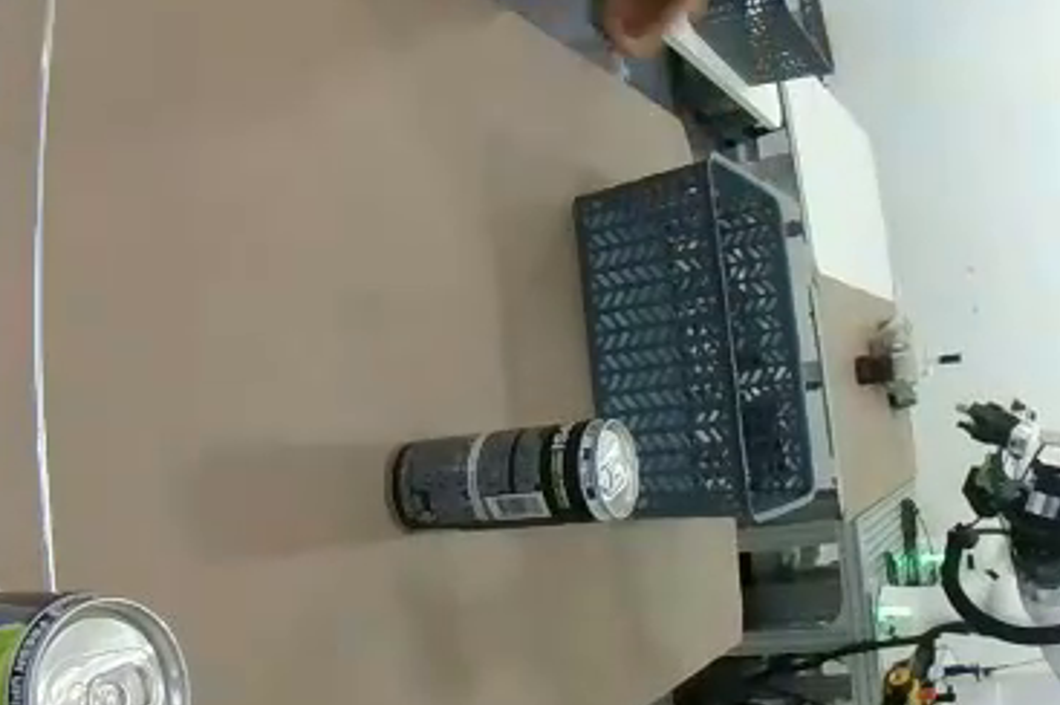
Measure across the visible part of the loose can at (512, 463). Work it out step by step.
True size ≈ 5.3 cm
Edges: (510, 428), (516, 526)
Apparent size = sqrt((516 - 510)^2 + (526 - 428)^2) = 98 px
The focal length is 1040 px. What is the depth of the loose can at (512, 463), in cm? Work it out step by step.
Distance from the camera = focal length * true size / apparent size = 1040 * 5.3 / 98 = 56.2 cm
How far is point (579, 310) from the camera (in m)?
0.860
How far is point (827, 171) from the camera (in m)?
3.278
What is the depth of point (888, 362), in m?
3.112
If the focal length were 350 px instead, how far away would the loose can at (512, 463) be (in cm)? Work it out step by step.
Distance from the camera = focal length * true size / apparent size = 350 * 5.3 / 98 = 18.9 cm
